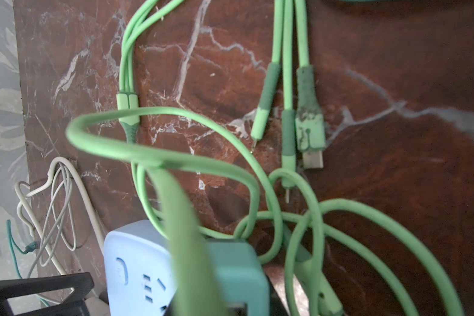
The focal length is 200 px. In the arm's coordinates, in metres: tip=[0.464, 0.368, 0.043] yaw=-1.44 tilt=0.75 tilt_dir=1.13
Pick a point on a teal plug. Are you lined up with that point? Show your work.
Teal plug: pixel (238, 285)
Spot straight below the gripper: (249, 257)
Error right in the picture ≈ 0.023 m (as if seen from straight overhead; perspective puts the point's pixel left of the landing spot)
Error up in the picture ≈ 0.018 m (as if seen from straight overhead; perspective puts the point's pixel below the landing spot)
Picture right, in the arm's axes = (cos(yaw), sin(yaw)) = (cos(-1.44), sin(-1.44)) = (0.130, -0.991)
Picture up, in the arm's axes = (-sin(yaw), cos(yaw)) = (0.991, 0.130)
Move = error right · picture right + error up · picture up = 0.023 · (0.130, -0.991) + 0.018 · (0.991, 0.130) = (0.021, -0.020) m
New position = tip + move = (0.464, 0.368) + (0.021, -0.020) = (0.485, 0.348) m
Length of the move = √(0.021² + (-0.020)²) = 0.029 m
Lined up (within 0.02 m)? 0.029 ≥ 0.02, so no
